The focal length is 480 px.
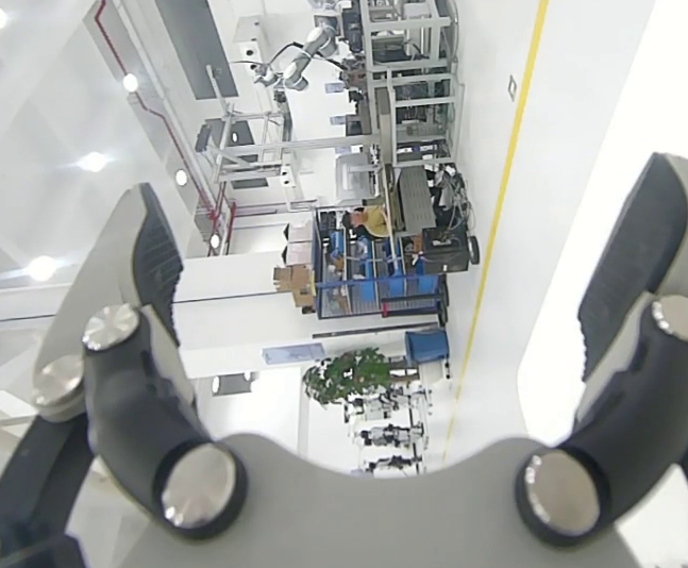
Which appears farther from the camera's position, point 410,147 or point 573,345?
point 410,147

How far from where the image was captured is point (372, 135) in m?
4.55

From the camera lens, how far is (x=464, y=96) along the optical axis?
374.5cm

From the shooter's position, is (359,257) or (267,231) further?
(267,231)

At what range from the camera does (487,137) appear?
127.38 inches

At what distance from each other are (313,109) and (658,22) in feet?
15.88

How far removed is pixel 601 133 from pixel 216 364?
5930mm

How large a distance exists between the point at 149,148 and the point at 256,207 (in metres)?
1.82

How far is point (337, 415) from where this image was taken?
806.4 cm

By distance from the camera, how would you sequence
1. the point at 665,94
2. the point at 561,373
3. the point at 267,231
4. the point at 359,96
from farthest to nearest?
the point at 267,231
the point at 359,96
the point at 561,373
the point at 665,94

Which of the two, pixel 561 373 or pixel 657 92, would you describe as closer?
pixel 657 92

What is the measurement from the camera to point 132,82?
672.7cm

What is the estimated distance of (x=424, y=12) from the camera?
3679 mm

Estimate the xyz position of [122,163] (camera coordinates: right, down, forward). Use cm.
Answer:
(-313.1, -177.6, 678.6)

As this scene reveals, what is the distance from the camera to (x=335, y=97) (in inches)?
181.70

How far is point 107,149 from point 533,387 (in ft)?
23.40

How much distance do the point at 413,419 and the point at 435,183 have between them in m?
4.01

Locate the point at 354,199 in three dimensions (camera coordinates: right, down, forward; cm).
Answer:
(12.0, -91.0, 483.6)

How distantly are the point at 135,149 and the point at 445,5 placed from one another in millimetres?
4988

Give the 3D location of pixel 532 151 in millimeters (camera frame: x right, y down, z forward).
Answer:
(1040, -729, 2438)

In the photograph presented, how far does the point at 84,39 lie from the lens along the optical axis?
5827mm

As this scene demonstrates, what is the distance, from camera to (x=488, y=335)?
4126 millimetres

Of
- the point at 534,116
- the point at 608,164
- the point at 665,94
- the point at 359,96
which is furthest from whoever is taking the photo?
the point at 359,96
